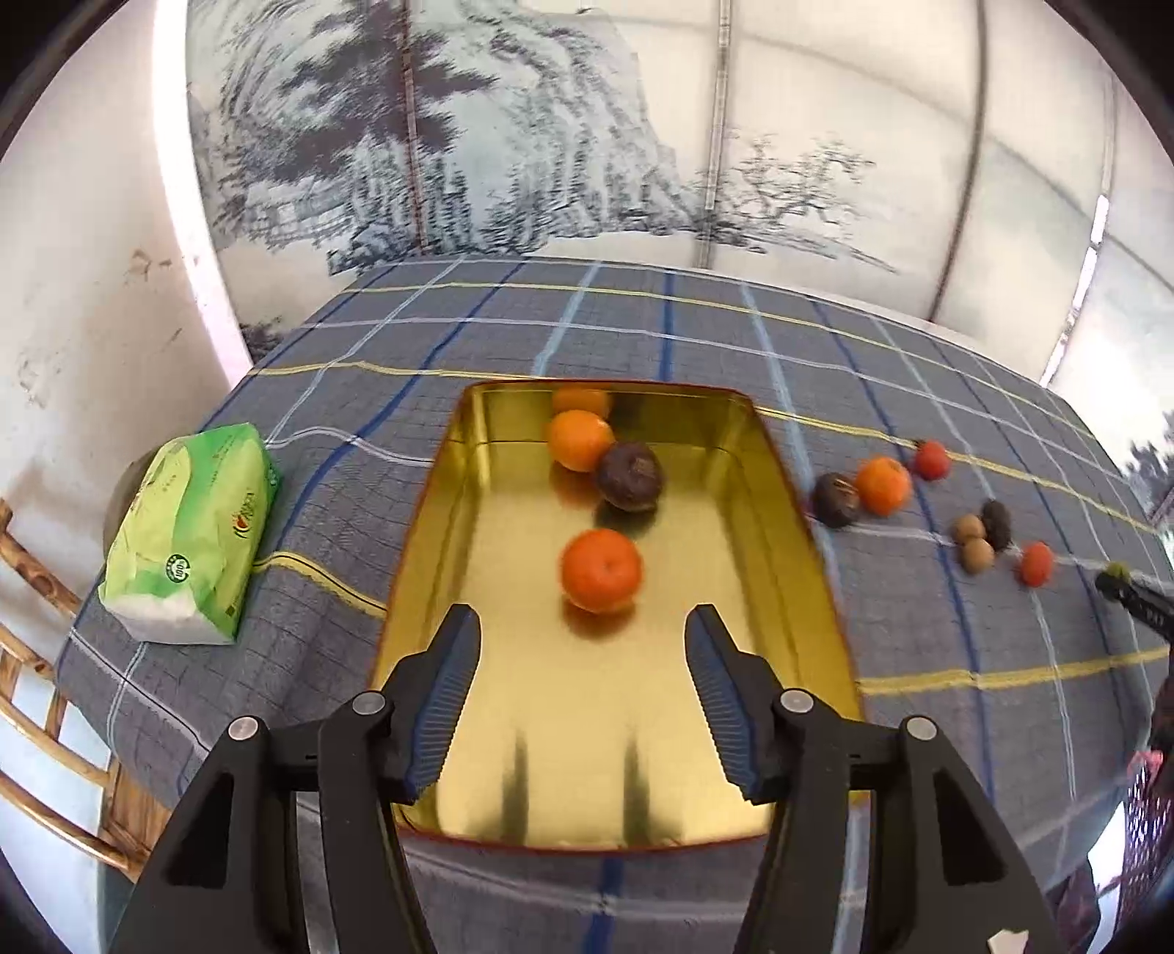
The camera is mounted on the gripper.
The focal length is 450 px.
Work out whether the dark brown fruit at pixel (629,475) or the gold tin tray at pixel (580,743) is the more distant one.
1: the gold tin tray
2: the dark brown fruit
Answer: 2
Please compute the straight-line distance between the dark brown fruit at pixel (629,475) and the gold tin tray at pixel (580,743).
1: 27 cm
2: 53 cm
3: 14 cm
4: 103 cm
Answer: 3
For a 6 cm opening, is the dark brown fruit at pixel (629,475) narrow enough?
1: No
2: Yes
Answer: 2
